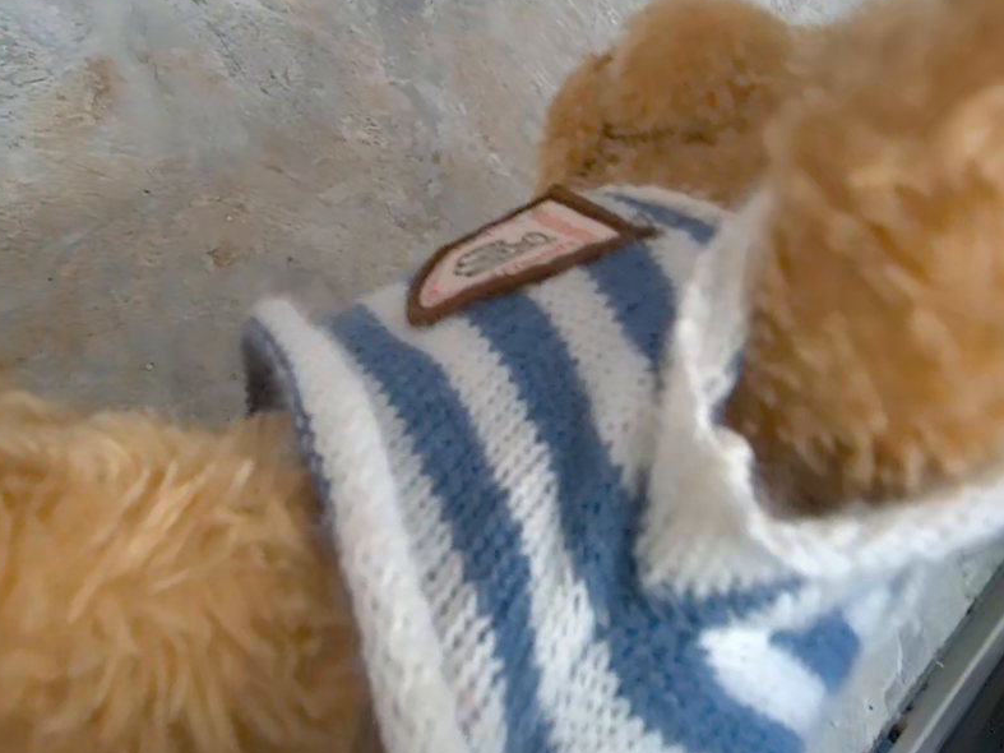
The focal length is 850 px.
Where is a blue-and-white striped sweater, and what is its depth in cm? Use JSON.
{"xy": [612, 633], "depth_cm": 9.5}
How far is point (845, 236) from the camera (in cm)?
8.1
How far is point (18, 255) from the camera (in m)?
0.24
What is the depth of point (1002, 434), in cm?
8.5
